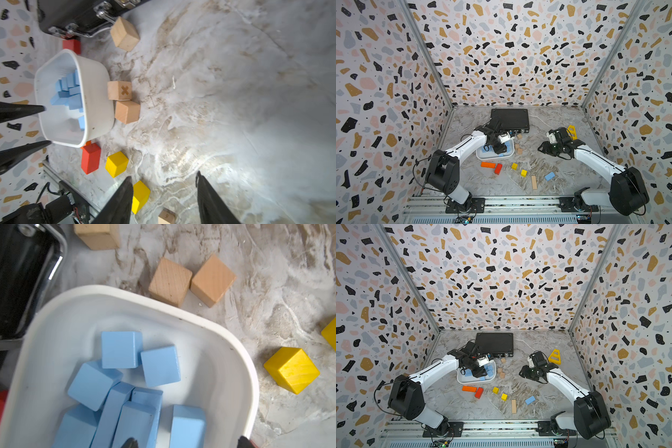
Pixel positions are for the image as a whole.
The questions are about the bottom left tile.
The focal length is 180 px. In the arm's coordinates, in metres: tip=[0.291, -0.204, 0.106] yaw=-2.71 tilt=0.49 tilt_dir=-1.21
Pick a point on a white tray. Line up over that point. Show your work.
White tray: pixel (248, 372)
Where the gripper would land: (185, 396)
Error right in the picture: about 0.043 m
Error up in the picture: about 0.031 m
Picture right, in the arm's axes = (cos(yaw), sin(yaw)) = (cos(-2.71), sin(-2.71)) = (-0.908, -0.418)
Picture up, in the arm's axes = (-sin(yaw), cos(yaw)) = (0.418, -0.908)
Move = error right * picture right + error up * picture up = 0.043 * (-0.908, -0.418) + 0.031 * (0.418, -0.908) = (-0.026, -0.046) m
Goal = tip + move = (0.291, -0.204) + (-0.026, -0.046) = (0.265, -0.250) m
Distance to move = sqrt((-0.026)^2 + (-0.046)^2) = 0.053 m
Lined up before the move (within 0.02 m)? 0.053 >= 0.02, so no
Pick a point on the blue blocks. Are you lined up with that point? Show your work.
Blue blocks: pixel (122, 349)
Where the gripper would land: (185, 396)
Error right in the picture: about -0.054 m
Error up in the picture: about 0.046 m
Picture right, in the arm's axes = (cos(yaw), sin(yaw)) = (cos(-2.71), sin(-2.71)) = (-0.908, -0.418)
Picture up, in the arm's axes = (-sin(yaw), cos(yaw)) = (0.418, -0.908)
Move = error right * picture right + error up * picture up = -0.054 * (-0.908, -0.418) + 0.046 * (0.418, -0.908) = (0.068, -0.019) m
Goal = tip + move = (0.291, -0.204) + (0.068, -0.019) = (0.359, -0.223) m
Distance to move = sqrt(0.068^2 + (-0.019)^2) = 0.071 m
Lined up (within 0.02 m)? 0.071 >= 0.02, so no
